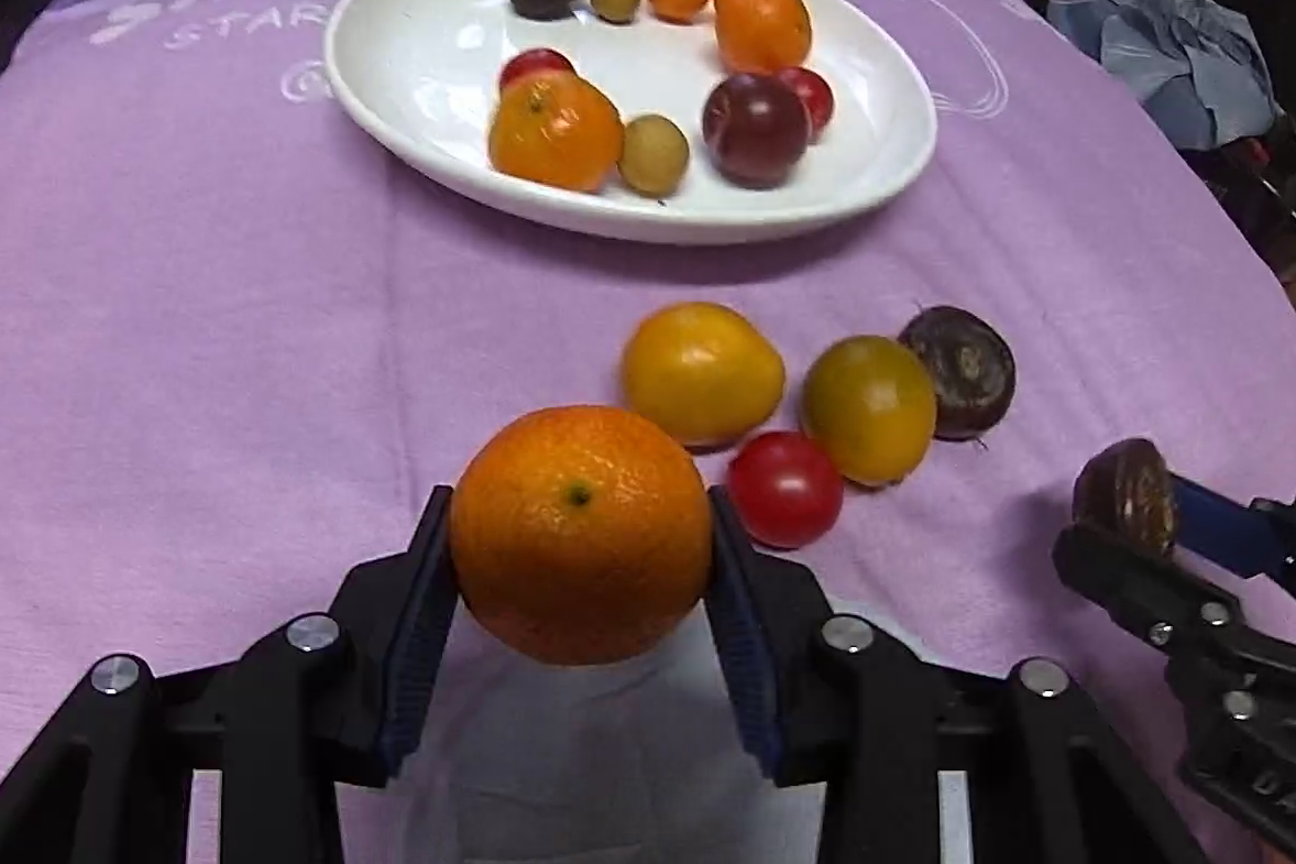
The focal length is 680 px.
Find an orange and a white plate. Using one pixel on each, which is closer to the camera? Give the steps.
Orange: pixel (578, 521), depth ~ 9.6 cm
White plate: pixel (419, 44), depth ~ 27.9 cm
Compare the depths: 9.6 < 27.9
Answer: orange
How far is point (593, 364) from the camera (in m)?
0.19
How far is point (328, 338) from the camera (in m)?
0.19
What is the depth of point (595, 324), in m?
0.20
